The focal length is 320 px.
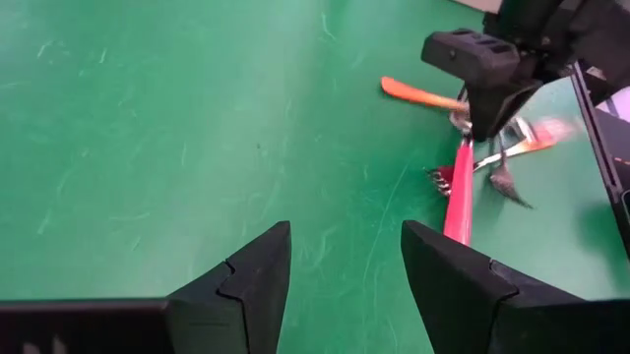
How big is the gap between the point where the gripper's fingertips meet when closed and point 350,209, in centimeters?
11.5

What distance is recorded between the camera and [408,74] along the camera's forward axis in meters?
0.322

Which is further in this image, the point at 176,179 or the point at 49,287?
the point at 176,179

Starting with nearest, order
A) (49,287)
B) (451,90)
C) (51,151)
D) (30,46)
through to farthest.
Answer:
(49,287) < (51,151) < (30,46) < (451,90)

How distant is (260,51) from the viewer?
28.3cm

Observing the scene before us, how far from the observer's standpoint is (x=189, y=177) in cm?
20.6

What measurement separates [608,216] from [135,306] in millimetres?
389

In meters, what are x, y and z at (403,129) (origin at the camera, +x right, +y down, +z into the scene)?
(0.074, -0.045, 0.280)

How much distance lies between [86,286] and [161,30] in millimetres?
209

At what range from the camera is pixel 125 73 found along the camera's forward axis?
23.5 centimetres

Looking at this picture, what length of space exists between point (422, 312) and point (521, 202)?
0.232 metres

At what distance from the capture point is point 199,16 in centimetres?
28.7

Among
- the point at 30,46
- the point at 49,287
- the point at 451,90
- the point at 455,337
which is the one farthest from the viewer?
the point at 451,90

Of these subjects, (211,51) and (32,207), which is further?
(211,51)

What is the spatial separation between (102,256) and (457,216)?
22.6cm

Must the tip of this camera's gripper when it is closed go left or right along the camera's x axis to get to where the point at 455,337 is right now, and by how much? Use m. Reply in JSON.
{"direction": "right", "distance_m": 0.022}

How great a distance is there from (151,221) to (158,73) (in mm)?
123

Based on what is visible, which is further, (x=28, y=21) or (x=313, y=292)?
(x=28, y=21)

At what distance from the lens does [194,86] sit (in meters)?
0.245

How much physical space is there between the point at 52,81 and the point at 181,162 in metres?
0.108

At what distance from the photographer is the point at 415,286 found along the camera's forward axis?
9.5cm

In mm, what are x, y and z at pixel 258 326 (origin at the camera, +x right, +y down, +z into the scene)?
(-13, 31, 68)

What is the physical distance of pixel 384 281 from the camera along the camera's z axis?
0.203 m

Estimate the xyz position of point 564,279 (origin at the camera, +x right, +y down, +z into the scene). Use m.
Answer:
(0.189, 0.076, 0.242)

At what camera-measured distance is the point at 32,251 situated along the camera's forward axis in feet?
0.535

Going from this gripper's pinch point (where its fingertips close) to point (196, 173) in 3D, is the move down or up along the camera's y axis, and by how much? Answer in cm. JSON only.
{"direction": "up", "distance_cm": 2.3}

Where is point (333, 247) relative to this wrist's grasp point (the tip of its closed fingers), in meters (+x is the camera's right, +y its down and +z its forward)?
(0.000, 0.024, 0.097)
